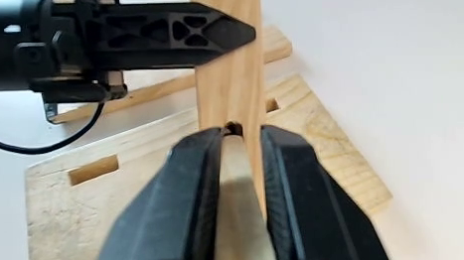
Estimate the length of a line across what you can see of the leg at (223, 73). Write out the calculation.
Physical size ~ 3.3 cm
Edge pixels: (195, 75), (262, 71)
Apparent size = sqrt((262 - 195)**2 + (75 - 71)**2) = 67 px
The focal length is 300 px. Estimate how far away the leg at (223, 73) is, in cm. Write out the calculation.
Depth = focal length * physical size / apparent size = 300 * 3.3 / 67 = 14.8 cm
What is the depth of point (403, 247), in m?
0.212
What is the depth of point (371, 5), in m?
0.363
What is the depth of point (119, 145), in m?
0.235
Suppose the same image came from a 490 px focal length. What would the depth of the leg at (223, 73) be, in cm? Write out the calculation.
Depth = focal length * physical size / apparent size = 490 * 3.3 / 67 = 24.1 cm
